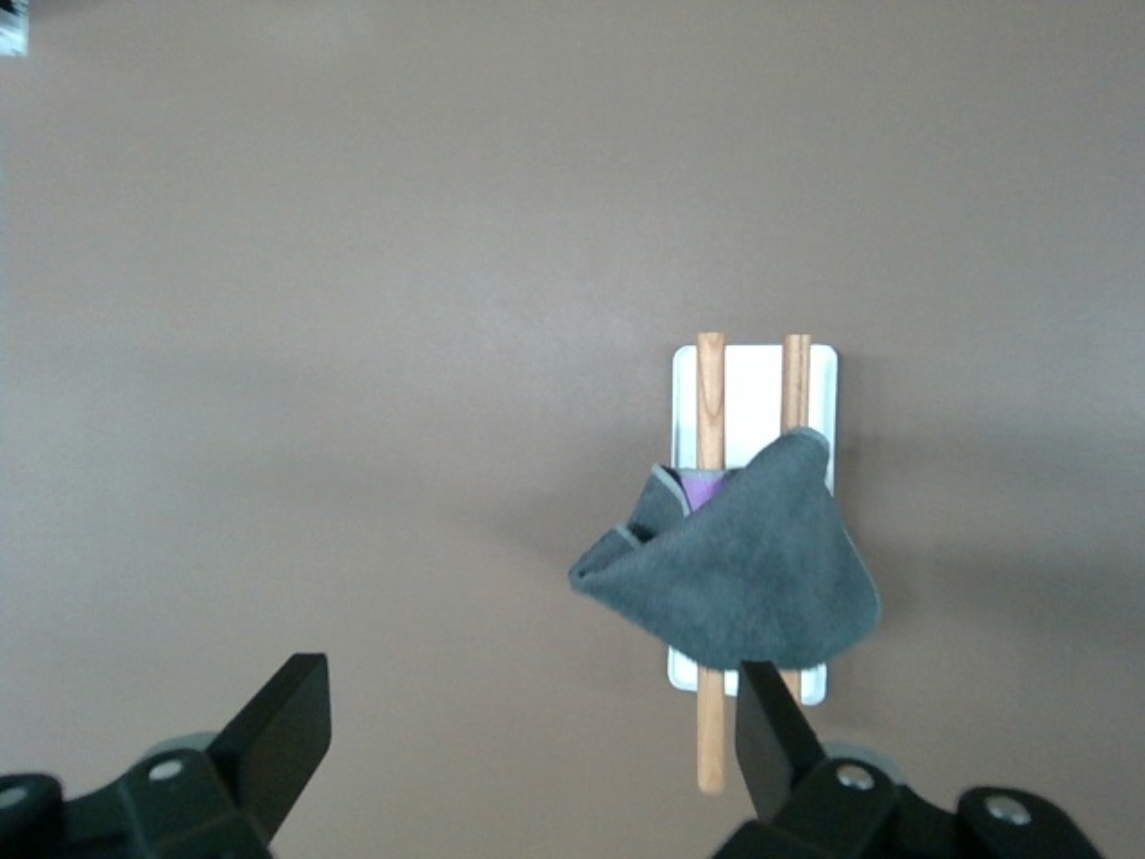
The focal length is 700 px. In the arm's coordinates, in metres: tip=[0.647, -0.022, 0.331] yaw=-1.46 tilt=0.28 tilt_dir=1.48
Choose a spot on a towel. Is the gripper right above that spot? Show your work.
Towel: pixel (741, 573)
Going straight down, the gripper lands at: (658, 549)
Error right in the image: about 0.039 m
Error up in the image: about -0.013 m
Image right, in the arm's axes = (cos(yaw), sin(yaw)) = (cos(-1.46), sin(-1.46)) = (0.111, -0.994)
Image up, in the arm's axes = (-sin(yaw), cos(yaw)) = (0.994, 0.111)
Move = error right * image right + error up * image up = 0.039 * (0.111, -0.994) + (-0.013) * (0.994, 0.111) = (-0.009, -0.040) m
Goal = tip + move = (0.647, -0.022) + (-0.009, -0.040) = (0.638, -0.062) m
Distance to move = sqrt((-0.009)^2 + (-0.040)^2) = 0.041 m
Lined up (within 0.02 m)? 0.041 >= 0.02, so no
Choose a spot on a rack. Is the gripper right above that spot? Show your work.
Rack: pixel (823, 385)
Going straight down, the gripper lands at: (658, 549)
Error right in the image: about 0.088 m
Error up in the image: about 0.084 m
Image right, in the arm's axes = (cos(yaw), sin(yaw)) = (cos(-1.46), sin(-1.46)) = (0.111, -0.994)
Image up, in the arm's axes = (-sin(yaw), cos(yaw)) = (0.994, 0.111)
Move = error right * image right + error up * image up = 0.088 * (0.111, -0.994) + 0.084 * (0.994, 0.111) = (0.093, -0.078) m
Goal = tip + move = (0.647, -0.022) + (0.093, -0.078) = (0.740, -0.100) m
Distance to move = sqrt(0.093^2 + (-0.078)^2) = 0.121 m
Lined up (within 0.02 m)? 0.121 >= 0.02, so no
